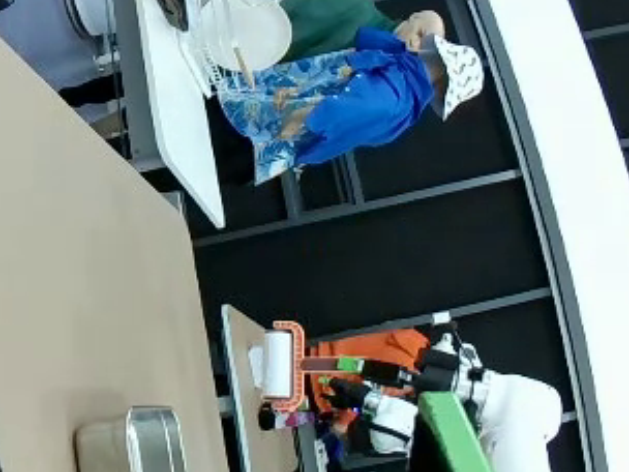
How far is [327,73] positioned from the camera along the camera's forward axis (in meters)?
2.218

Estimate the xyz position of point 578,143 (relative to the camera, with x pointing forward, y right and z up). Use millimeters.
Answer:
(3771, 1392, 464)

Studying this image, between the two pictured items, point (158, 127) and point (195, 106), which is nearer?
point (158, 127)

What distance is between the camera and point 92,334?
2.415ft

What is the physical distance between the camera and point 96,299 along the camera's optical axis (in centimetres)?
77.5

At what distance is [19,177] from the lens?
630mm

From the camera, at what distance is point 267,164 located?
2402mm

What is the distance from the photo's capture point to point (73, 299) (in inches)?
27.66

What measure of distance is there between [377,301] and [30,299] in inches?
134.83

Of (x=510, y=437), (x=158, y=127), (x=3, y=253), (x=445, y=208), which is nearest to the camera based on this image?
(x=3, y=253)

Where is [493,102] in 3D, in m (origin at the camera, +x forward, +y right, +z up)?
(4.022, 0.995, 0.717)

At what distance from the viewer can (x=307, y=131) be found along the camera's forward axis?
7.353 ft

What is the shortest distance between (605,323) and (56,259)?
3465 mm

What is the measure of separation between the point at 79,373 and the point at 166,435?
13.9cm

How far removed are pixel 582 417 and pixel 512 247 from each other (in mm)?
970

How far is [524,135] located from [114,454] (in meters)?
3.599

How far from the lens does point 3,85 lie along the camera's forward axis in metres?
0.626

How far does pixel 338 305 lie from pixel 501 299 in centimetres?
86.8

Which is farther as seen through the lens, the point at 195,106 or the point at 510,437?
the point at 195,106

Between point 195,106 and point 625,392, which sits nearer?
point 195,106

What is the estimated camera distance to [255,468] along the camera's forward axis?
82.69 inches

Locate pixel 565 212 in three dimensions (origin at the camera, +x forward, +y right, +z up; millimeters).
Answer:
(3734, 1298, 112)

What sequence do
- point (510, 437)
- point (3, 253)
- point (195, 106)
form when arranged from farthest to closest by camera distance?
1. point (195, 106)
2. point (510, 437)
3. point (3, 253)
